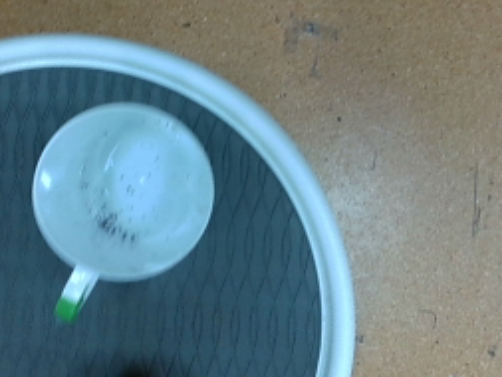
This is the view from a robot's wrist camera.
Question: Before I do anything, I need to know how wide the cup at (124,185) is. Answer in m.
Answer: 0.072 m

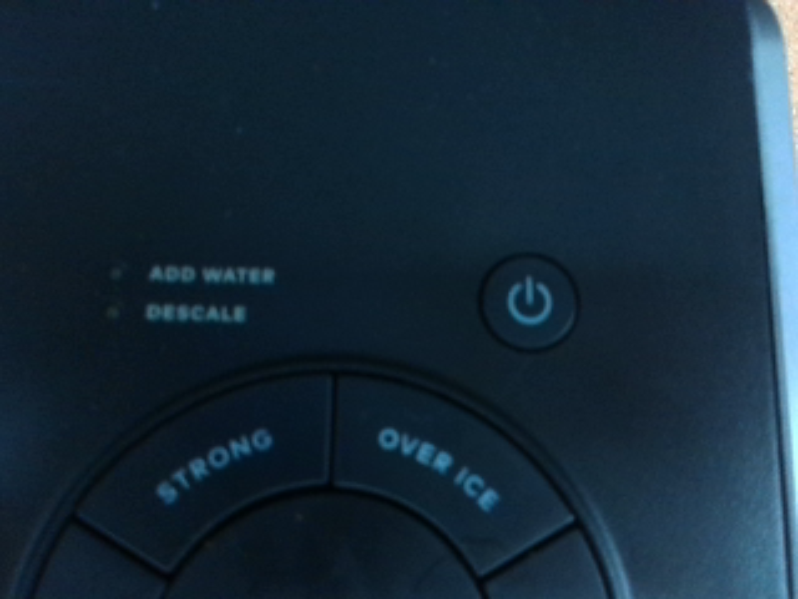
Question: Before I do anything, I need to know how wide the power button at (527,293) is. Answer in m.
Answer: 0.011 m

